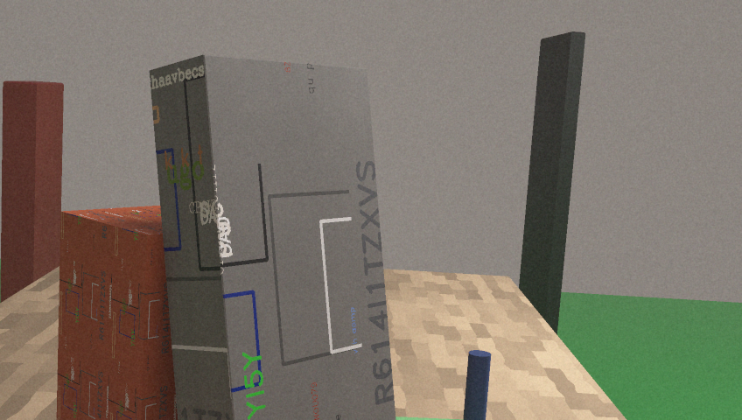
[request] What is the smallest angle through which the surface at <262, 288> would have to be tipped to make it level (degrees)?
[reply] 78°
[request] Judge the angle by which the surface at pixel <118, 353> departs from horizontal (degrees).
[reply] 90°
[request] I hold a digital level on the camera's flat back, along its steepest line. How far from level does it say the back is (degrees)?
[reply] 82°
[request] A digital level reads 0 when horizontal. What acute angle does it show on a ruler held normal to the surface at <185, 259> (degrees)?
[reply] 0°
